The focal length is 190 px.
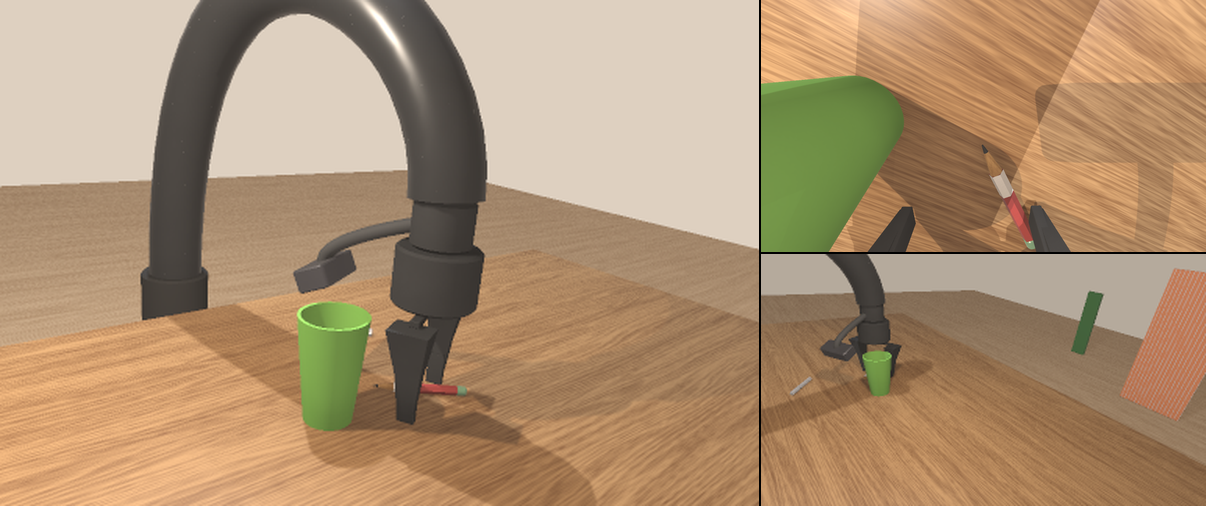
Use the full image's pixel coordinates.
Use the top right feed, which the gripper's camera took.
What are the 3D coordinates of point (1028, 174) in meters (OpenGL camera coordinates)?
(0.030, -0.033, -0.127)

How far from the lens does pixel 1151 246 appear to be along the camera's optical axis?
15.6 cm

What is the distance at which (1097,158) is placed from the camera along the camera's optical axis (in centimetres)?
12.1

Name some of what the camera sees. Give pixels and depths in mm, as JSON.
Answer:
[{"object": "pencil", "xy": [1009, 198], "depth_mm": 123}, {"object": "cup", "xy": [820, 156], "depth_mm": 50}]

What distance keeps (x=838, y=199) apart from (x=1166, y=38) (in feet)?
0.495

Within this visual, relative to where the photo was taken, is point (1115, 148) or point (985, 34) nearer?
point (985, 34)

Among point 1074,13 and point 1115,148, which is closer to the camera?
point 1074,13

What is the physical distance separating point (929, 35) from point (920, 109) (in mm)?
39

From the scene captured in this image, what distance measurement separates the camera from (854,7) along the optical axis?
0.288 feet

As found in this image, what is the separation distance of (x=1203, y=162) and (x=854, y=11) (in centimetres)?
22.0

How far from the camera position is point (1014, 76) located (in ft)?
0.329

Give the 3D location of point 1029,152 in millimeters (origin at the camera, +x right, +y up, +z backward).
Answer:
(29, -17, -120)

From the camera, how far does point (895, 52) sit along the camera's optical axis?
3.77 inches

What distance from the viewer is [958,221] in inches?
5.70

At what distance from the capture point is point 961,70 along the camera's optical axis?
0.325 feet

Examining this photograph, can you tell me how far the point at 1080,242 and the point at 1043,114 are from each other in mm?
121

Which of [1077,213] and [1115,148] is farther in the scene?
[1077,213]

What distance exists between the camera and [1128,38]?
93 millimetres
